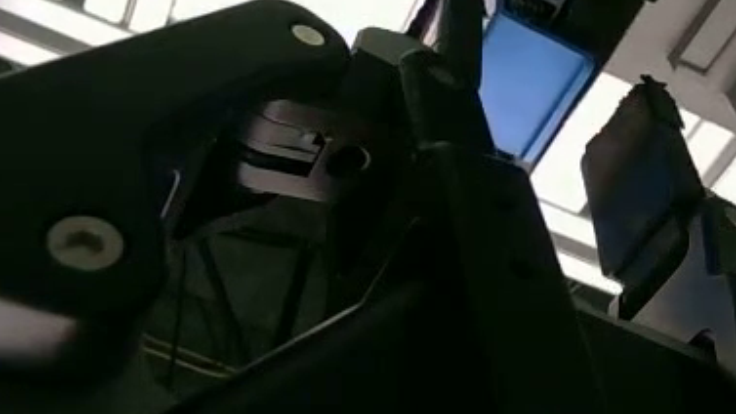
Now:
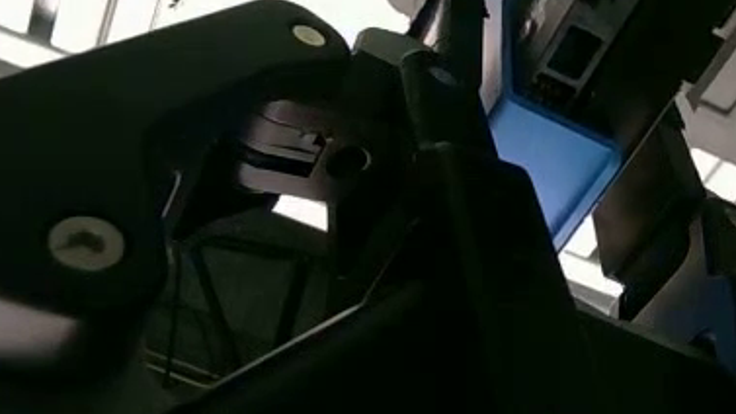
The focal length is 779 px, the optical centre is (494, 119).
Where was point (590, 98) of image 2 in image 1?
[568, 14]
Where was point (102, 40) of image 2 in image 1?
[130, 6]
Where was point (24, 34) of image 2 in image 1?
out of view
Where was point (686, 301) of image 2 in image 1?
on the gripper
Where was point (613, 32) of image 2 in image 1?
out of view
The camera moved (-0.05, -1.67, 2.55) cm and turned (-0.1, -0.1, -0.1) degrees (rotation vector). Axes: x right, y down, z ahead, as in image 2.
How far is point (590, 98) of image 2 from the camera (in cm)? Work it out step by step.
In image 1: (568, 14)
Lens distortion: small
Corrected for the turn = (568, 14) rotated by (0.1, 0.1, 0.1) degrees = (570, 13)
Parallax in y = 13 − 98 = -85 px
Pixels from centre = 13 − 119 = -106 px
Depth = (focal length × move down − pixels from centre × move ahead) ÷ parallax = (779 × (-1.67) − (-106) × 2.55) ÷ (-85) = (-1300.93 − (-270.3)) ÷ (-85) = -1030.63 ÷ (-85) = 12.1 cm
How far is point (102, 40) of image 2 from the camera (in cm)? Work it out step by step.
In image 1: (130, 6)
Lens distortion: small
Corrected for the turn = (130, 6) rotated by (0.1, 0.1, 0.1) degrees = (132, 4)
Parallax in y = 4 − 40 = -36 px
Pixels from centre = 4 − 119 = -115 px
Depth = (focal length × move down − pixels from centre × move ahead) ÷ parallax = (779 × (-1.67) − (-115) × 2.55) ÷ (-36) = (-1300.93 − (-293.25)) ÷ (-36) = -1007.68 ÷ (-36) = 28.0 cm
